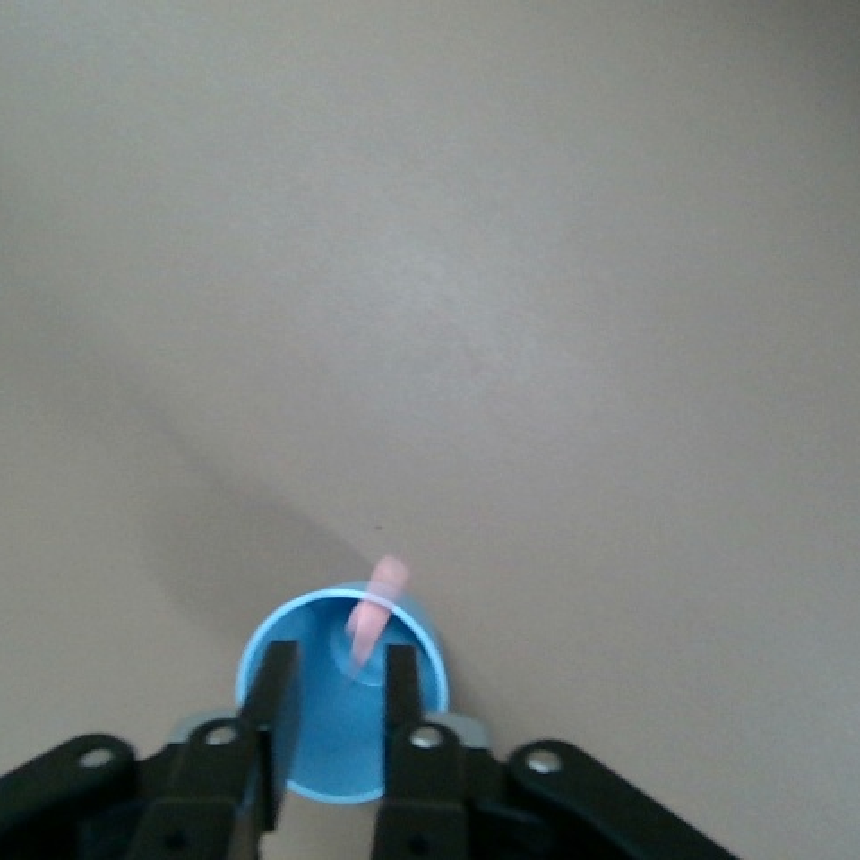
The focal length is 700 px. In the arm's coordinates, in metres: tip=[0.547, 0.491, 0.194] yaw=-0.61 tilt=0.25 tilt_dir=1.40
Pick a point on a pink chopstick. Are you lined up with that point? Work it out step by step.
Pink chopstick: at (377, 611)
Going straight down, the gripper lands at: (393, 613)
Gap right in the image ≈ -0.007 m
Gap up in the image ≈ 0.000 m
Image right, in the arm's axes = (cos(yaw), sin(yaw)) = (cos(-0.61), sin(-0.61)) = (0.820, -0.573)
Image up, in the arm's axes = (-sin(yaw), cos(yaw)) = (0.573, 0.820)
Move = gap right × image right + gap up × image up = -0.007 × (0.820, -0.573) + 0.000 × (0.573, 0.820) = (-0.006, 0.004) m
New position = tip + move = (0.547, 0.491) + (-0.006, 0.004) = (0.541, 0.495) m
Length of the move = √((-0.006)² + 0.004²) = 0.007 m
Lined up (within 0.02 m)? 0.007 < 0.02, so yes
